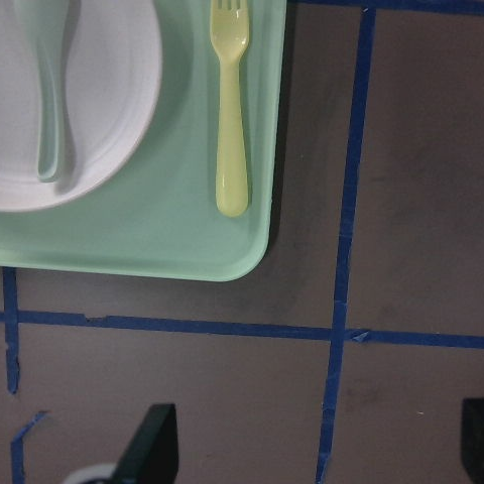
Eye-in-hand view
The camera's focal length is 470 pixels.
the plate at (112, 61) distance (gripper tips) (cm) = 26.4
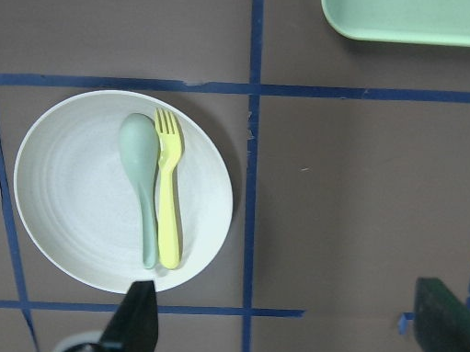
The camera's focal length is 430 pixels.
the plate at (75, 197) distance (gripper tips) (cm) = 32.3
